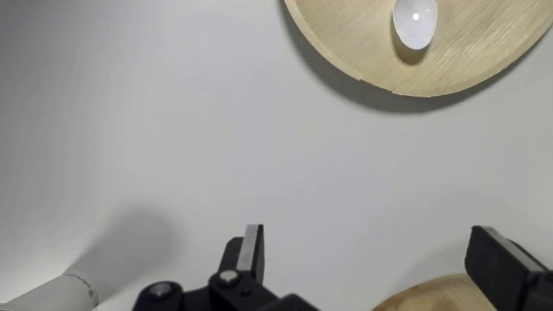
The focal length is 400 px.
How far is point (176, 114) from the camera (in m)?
0.394
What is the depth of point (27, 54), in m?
0.387
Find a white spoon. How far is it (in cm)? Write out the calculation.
Pixel: (416, 23)
Endpoints: (393, 23), (436, 23)
Apparent size = 436 − 393 = 43 px
Real size ≈ 3.7 cm
Distance from the camera = focal length × real size ÷ apparent size = 400 × 3.7 ÷ 43 = 34.4 cm
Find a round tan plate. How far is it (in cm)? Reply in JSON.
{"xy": [437, 299], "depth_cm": 42.6}
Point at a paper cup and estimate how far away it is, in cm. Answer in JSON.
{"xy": [63, 307], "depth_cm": 41.1}
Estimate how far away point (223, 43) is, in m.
0.373
